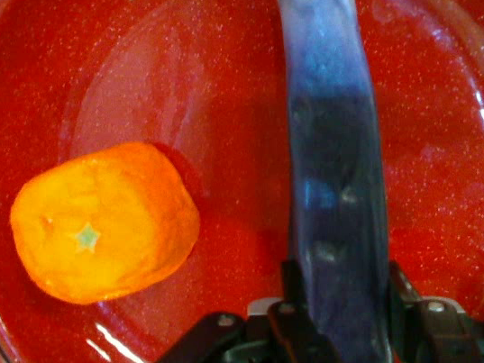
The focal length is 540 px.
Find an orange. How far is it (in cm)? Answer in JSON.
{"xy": [105, 223], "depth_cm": 18.8}
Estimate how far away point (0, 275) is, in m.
0.218
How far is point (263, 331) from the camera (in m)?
0.141
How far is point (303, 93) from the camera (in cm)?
18.2
